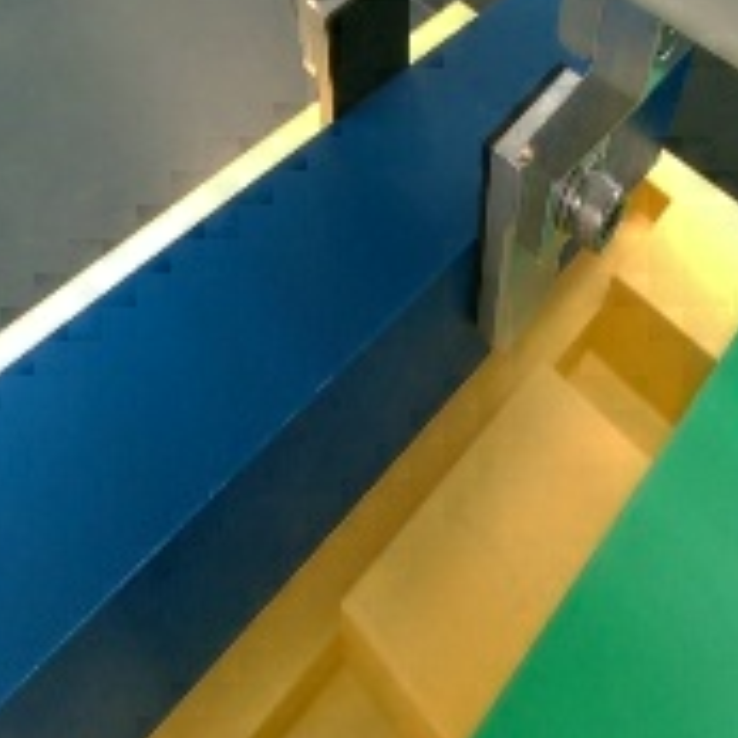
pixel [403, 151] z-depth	5.1 inches.
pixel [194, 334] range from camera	4.2 inches.
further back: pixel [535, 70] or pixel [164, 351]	Pixel [535, 70].
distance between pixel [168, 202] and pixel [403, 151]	6.5 inches.
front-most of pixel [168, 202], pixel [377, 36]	Pixel [377, 36].
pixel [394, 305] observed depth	4.3 inches.
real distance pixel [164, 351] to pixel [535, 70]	3.5 inches.
